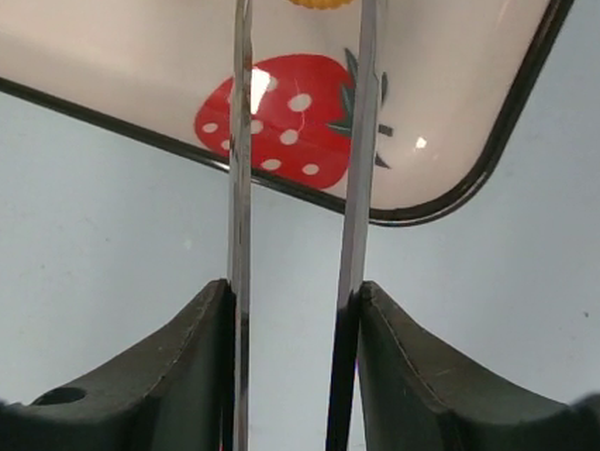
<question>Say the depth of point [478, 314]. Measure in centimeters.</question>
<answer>27.0 cm</answer>
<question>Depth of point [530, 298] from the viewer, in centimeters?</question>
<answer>26.5 cm</answer>
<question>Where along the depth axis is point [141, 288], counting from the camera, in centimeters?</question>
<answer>28.2 cm</answer>
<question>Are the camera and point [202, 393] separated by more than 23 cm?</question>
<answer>no</answer>
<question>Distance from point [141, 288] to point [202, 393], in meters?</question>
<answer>0.199 m</answer>
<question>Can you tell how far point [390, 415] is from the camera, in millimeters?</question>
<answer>89 mm</answer>
